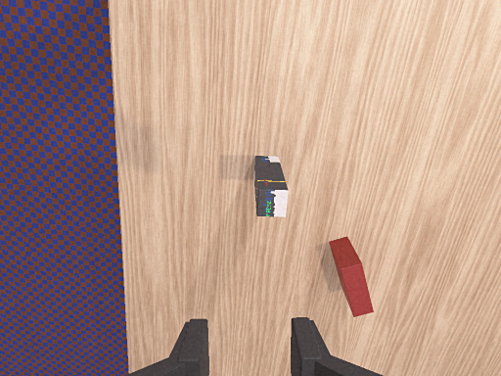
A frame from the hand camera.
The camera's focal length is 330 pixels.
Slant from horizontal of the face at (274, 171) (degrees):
90
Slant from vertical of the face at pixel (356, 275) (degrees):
90
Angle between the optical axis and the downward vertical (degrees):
23
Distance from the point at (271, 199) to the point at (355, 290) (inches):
6.8
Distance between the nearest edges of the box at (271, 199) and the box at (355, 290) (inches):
4.3
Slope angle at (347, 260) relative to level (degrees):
90
